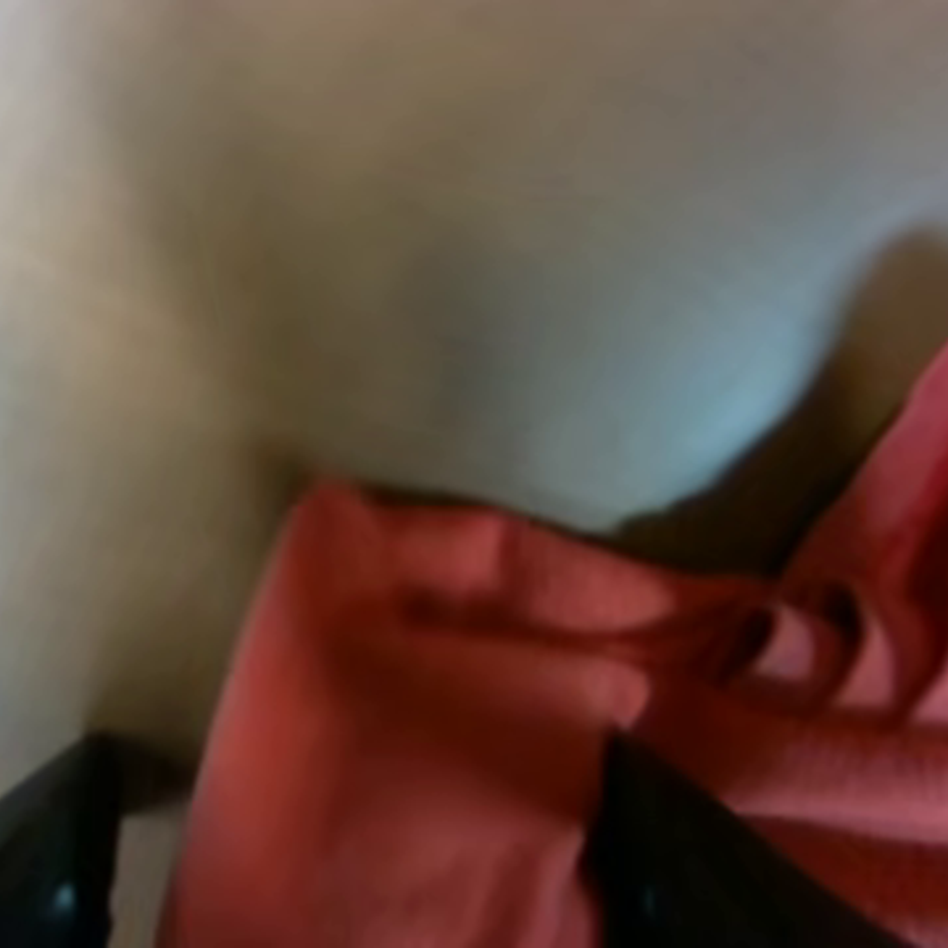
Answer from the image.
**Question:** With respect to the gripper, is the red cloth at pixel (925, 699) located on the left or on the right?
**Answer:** Right

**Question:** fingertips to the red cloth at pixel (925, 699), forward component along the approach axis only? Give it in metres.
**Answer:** Approx. 0.006 metres

